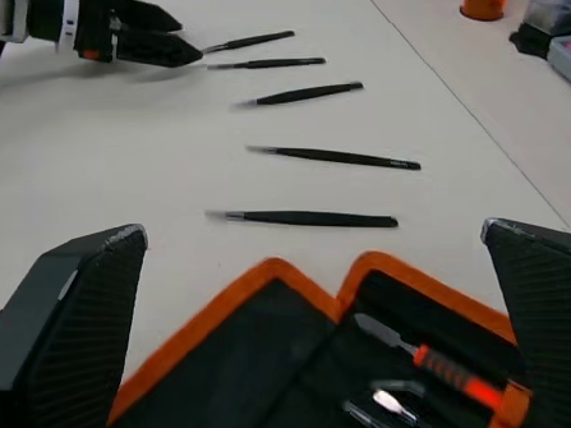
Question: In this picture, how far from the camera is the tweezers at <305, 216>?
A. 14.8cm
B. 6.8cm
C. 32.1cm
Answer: C

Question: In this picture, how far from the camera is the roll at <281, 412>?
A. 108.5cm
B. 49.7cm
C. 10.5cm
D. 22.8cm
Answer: D

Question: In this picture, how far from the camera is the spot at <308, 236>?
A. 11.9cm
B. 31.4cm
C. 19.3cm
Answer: B

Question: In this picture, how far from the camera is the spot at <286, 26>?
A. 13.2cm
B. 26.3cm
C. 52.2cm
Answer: C

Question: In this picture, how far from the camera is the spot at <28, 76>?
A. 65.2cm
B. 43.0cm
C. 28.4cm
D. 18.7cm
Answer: B

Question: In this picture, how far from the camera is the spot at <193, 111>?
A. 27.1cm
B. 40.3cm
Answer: B

